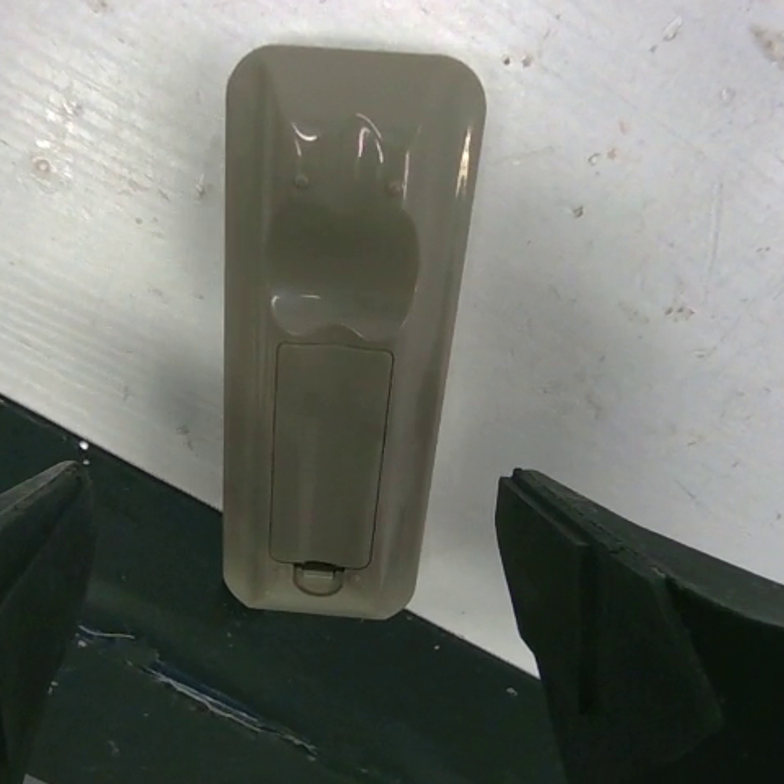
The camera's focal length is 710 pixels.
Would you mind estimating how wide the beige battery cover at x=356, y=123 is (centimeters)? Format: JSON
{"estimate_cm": 4.7}
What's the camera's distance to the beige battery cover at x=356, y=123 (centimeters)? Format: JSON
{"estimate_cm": 13.2}
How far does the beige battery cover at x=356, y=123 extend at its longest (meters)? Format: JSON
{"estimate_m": 0.127}
